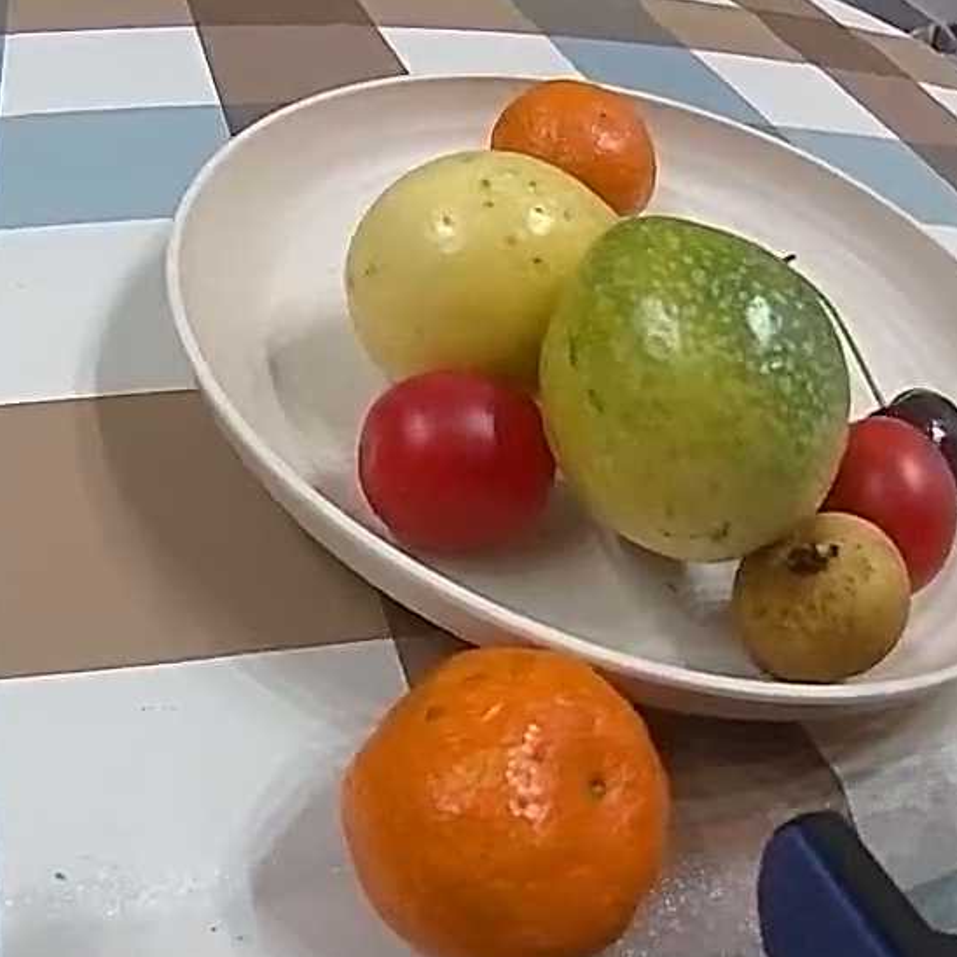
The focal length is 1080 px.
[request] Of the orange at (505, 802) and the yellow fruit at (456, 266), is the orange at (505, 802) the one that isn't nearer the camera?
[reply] No.
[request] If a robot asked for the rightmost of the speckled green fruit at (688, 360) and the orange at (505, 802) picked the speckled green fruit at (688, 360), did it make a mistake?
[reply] No.
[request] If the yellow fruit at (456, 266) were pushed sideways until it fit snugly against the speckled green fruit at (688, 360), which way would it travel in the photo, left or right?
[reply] Right.
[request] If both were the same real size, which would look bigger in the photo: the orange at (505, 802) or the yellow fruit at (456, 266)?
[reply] The orange.
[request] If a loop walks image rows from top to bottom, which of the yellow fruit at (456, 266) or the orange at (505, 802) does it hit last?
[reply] The orange.
